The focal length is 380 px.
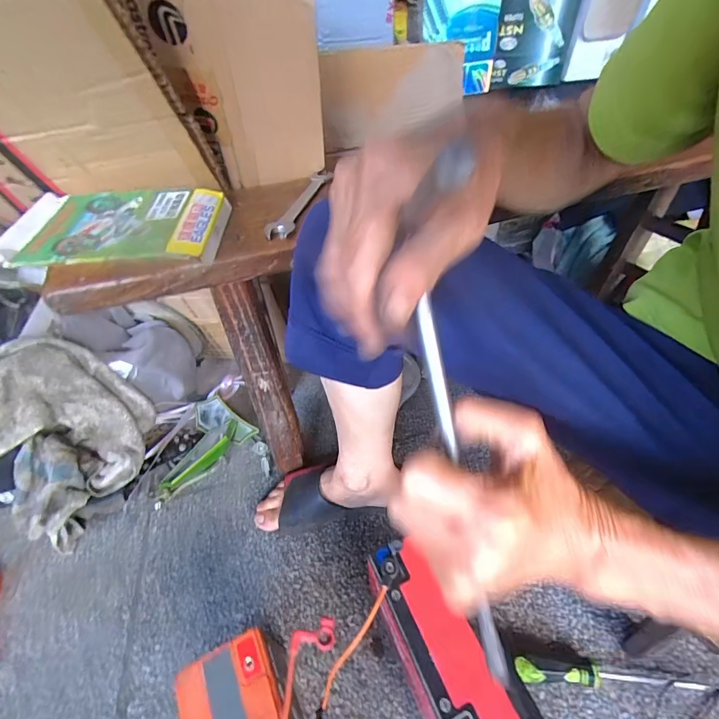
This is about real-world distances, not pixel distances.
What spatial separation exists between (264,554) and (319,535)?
0.082 meters

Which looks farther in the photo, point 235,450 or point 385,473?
point 235,450

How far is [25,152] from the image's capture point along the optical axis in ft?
1.261

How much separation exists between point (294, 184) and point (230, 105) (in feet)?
0.340

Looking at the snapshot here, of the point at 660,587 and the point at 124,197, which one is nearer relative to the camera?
the point at 660,587

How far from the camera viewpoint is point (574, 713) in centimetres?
43.2

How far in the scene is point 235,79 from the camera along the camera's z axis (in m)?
0.405

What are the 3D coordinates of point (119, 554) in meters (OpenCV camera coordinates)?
(-0.357, 0.290, 0.572)

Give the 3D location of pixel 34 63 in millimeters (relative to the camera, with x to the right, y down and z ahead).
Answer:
(-263, -240, 311)

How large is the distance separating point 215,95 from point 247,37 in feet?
0.198

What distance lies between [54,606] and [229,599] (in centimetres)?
24.5

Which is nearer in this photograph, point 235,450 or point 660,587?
point 660,587

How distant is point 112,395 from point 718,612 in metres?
0.717

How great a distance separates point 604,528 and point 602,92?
270 millimetres

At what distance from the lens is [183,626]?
50.4 centimetres

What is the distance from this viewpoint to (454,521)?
0.172m

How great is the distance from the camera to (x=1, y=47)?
300 millimetres

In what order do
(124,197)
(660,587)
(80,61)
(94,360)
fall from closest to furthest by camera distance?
(660,587), (80,61), (124,197), (94,360)

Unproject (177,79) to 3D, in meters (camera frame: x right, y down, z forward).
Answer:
(-0.178, -0.274, 0.375)

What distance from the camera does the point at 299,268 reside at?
0.320m

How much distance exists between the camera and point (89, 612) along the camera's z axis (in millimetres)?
523

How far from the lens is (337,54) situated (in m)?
0.515

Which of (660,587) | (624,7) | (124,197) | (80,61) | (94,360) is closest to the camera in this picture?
(660,587)
